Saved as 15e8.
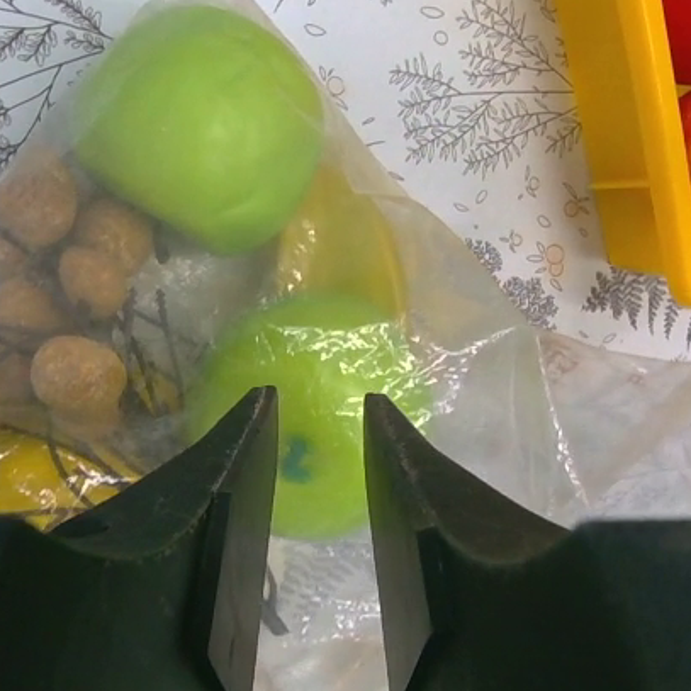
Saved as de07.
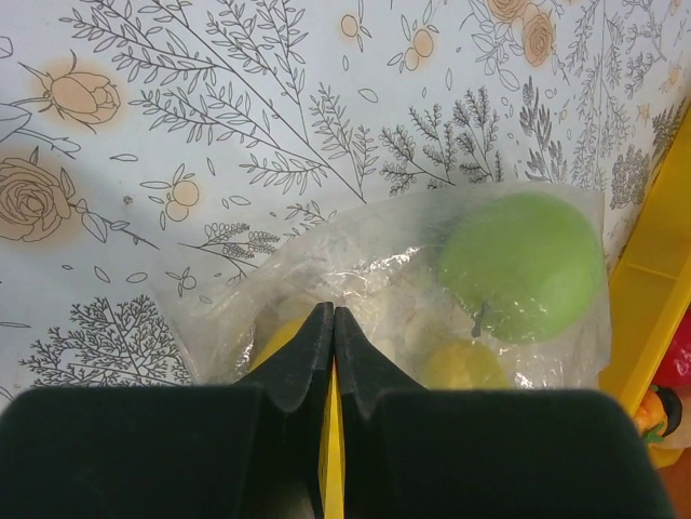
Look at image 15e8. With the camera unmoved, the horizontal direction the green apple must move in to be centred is right.
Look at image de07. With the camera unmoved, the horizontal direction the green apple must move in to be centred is left.
